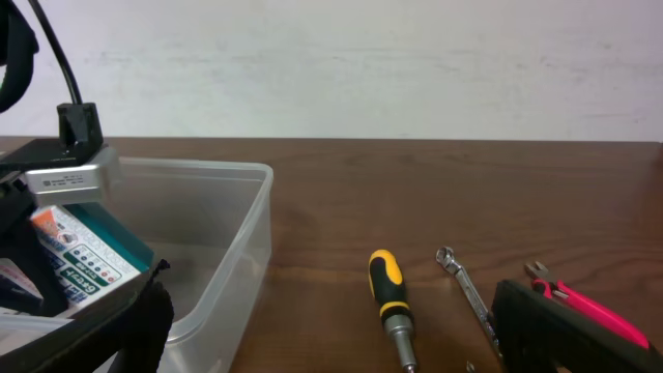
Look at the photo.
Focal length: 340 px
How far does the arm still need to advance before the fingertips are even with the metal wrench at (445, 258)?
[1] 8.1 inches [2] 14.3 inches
[1] 8.1 inches
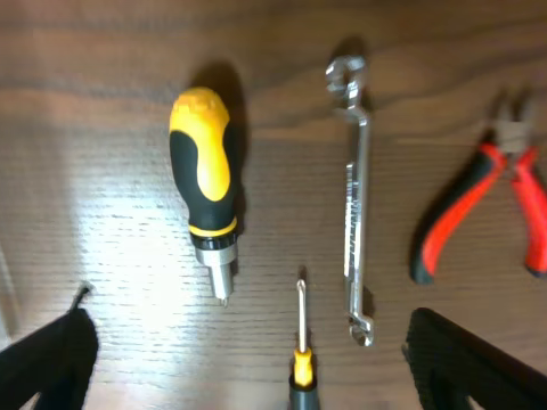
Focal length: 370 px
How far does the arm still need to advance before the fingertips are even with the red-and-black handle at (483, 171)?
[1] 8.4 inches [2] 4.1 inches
[2] 4.1 inches
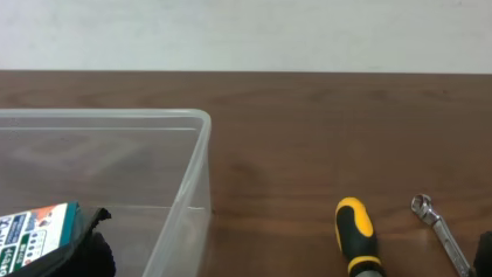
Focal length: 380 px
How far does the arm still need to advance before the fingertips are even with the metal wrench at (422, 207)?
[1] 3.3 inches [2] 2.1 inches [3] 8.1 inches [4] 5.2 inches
[3] 8.1 inches
